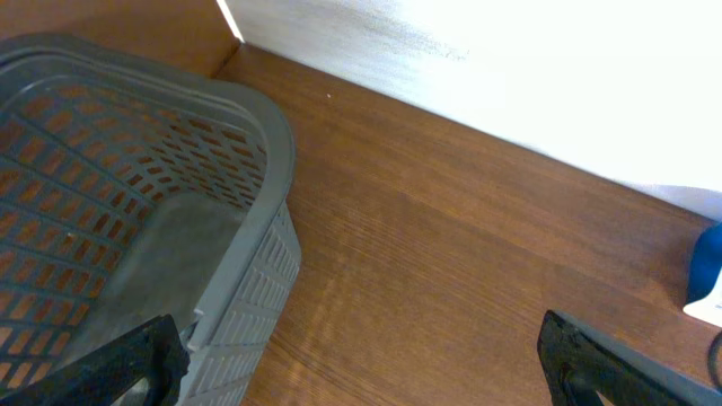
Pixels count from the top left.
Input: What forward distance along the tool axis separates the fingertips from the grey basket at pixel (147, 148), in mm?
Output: 344 mm.
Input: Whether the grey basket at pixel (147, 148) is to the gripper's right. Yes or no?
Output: No.
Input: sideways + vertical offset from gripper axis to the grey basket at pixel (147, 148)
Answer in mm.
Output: 255 mm to the left / 58 mm down.
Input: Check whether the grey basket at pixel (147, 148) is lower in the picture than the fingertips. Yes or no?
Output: No.
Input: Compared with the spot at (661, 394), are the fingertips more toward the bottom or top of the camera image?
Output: Top.
